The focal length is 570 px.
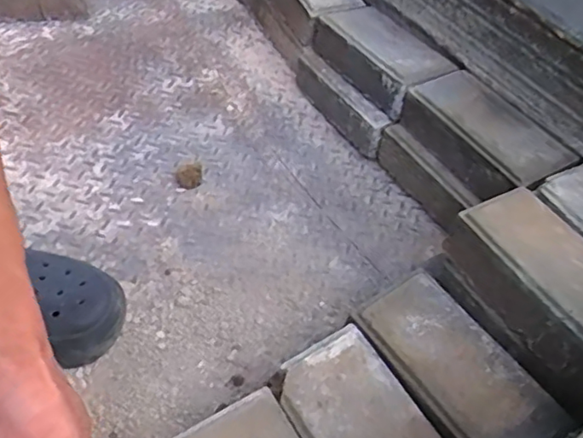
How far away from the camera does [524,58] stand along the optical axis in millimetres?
721

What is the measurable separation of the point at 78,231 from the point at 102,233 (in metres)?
0.028

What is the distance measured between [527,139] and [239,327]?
0.426 m

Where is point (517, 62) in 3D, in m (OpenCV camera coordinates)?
(0.292, -0.201, 0.730)

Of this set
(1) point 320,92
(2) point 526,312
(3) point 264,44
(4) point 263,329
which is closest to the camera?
(2) point 526,312

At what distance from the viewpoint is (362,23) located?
866 millimetres

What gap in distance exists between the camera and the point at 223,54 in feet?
3.113

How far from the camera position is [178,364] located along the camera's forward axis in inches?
23.49

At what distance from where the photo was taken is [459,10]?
767mm

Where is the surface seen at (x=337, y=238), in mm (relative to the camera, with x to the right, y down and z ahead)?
(60, 25, 742)

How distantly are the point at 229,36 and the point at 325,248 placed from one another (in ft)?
1.452

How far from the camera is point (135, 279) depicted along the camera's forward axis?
2.221 ft

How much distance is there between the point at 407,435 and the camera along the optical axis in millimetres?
495

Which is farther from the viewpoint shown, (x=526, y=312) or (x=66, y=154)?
(x=66, y=154)

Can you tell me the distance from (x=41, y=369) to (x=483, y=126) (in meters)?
0.569

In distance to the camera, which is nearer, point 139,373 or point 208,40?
point 139,373

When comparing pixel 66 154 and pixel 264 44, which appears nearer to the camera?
pixel 66 154

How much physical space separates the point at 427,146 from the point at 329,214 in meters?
0.159

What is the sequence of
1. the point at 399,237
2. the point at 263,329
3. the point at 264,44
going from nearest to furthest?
the point at 263,329 < the point at 399,237 < the point at 264,44

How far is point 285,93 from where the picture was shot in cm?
91.6

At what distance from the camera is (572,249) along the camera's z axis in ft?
1.873

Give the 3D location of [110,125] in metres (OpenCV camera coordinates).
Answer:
(-0.259, -0.134, 0.831)

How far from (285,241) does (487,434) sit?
13.35 inches
